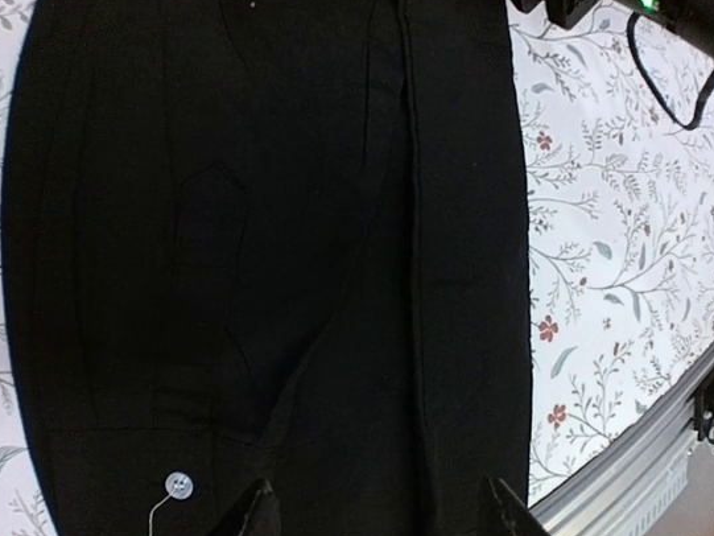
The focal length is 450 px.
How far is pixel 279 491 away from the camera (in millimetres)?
181

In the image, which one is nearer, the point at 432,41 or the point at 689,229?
the point at 432,41

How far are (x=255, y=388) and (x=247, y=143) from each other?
4.01 inches

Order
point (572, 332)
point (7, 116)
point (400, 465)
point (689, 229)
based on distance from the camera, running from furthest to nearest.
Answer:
point (689, 229) > point (572, 332) > point (400, 465) > point (7, 116)

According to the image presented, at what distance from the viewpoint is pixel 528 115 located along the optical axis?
0.265 meters

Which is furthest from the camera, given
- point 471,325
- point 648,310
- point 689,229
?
point 689,229

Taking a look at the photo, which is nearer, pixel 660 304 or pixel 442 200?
pixel 442 200

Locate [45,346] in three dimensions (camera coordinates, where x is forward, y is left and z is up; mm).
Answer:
(145, 122, -30)

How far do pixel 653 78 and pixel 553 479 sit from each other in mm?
377

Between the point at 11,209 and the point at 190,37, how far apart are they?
0.343 feet

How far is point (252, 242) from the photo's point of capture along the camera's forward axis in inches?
7.09

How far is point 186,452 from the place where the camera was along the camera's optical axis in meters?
0.162

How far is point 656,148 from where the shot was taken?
33.9cm

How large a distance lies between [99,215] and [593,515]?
396 millimetres

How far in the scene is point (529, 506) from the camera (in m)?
0.264

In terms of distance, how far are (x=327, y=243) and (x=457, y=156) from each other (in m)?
0.088

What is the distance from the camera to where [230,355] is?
175mm

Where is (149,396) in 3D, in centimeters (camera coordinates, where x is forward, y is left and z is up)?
(16.1, 8.3, -5.1)

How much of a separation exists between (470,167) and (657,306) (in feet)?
0.796

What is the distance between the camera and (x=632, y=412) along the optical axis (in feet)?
1.040

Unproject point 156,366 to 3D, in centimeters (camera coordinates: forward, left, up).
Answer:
(16.3, 7.9, -3.8)

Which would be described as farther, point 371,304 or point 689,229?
point 689,229

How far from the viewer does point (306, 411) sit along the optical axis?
0.188 m
